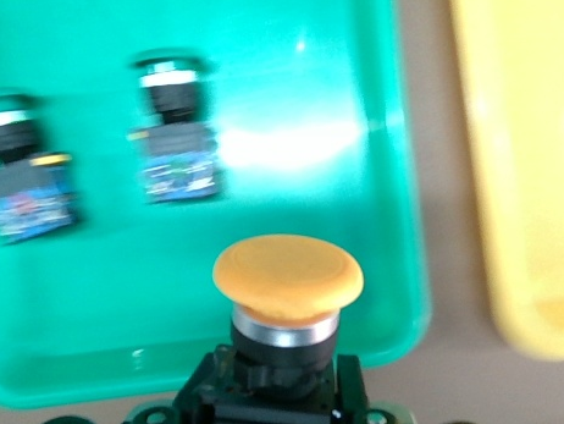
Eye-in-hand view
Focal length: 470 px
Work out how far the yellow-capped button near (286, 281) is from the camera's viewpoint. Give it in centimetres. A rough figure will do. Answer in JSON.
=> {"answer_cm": 12}
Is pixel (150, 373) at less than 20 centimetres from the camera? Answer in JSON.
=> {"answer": false}
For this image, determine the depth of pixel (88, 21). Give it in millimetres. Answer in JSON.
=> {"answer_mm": 274}
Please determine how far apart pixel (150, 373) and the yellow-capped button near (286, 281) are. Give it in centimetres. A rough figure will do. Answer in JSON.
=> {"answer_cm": 18}
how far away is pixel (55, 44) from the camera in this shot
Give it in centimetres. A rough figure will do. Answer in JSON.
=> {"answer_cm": 28}
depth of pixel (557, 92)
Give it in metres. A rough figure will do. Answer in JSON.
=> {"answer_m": 0.26}
